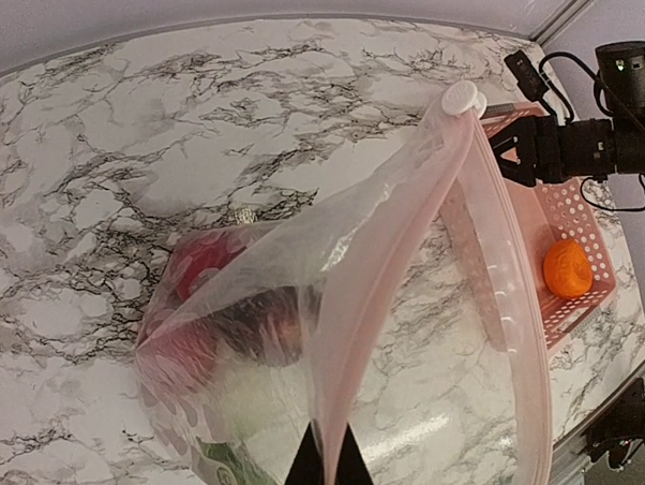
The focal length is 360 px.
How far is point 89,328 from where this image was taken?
30.7 centimetres

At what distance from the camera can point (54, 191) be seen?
329 mm

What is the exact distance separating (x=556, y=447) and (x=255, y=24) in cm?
75.4

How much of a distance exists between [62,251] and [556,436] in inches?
26.79

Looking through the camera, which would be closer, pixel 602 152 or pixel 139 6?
pixel 602 152

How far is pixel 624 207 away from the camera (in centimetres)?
54.5

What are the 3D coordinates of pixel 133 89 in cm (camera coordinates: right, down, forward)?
(-23.4, -18.9, 37.9)

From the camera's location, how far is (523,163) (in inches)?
11.81

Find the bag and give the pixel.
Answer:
(330, 302)

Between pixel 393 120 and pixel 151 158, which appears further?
pixel 393 120

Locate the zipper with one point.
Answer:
(514, 229)

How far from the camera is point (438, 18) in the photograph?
0.552 metres

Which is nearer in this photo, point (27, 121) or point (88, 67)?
point (27, 121)

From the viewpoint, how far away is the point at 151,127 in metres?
0.374

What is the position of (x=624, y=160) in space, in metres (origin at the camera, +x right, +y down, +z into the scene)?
(0.279, -0.076, 0.248)

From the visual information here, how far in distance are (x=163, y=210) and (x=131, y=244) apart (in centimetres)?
4.9

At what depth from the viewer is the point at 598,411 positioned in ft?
1.402

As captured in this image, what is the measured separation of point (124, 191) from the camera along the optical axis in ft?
1.148

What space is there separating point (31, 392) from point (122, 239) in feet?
0.650
